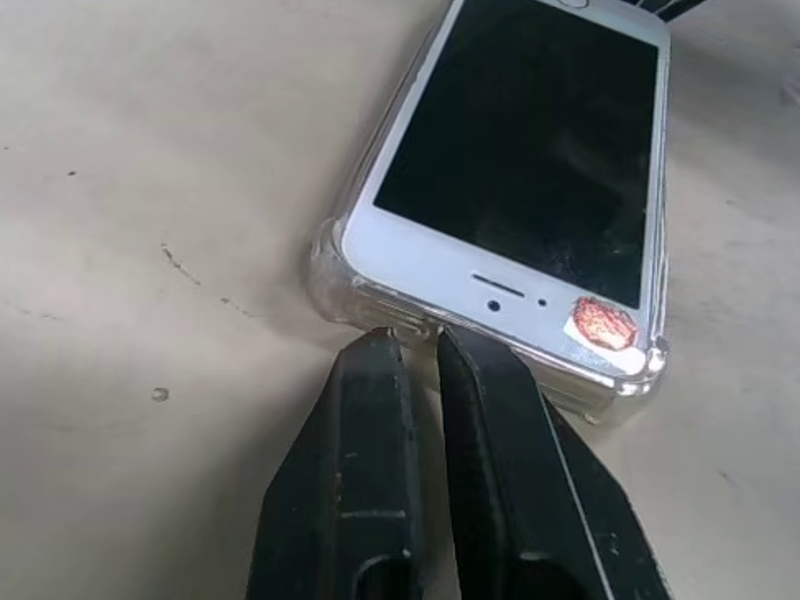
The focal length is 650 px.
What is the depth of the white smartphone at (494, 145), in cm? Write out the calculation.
Real size ≈ 5.6 cm
Edges: (396, 107), (662, 210)
Apparent size = √((662 − 396)² + (210 − 107)²) = 285 px
Depth = focal length × real size / apparent size = 650 × 5.6 / 285 = 12.8 cm
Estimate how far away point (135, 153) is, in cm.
11.7
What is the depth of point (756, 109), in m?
0.181
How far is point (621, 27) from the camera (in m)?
0.161
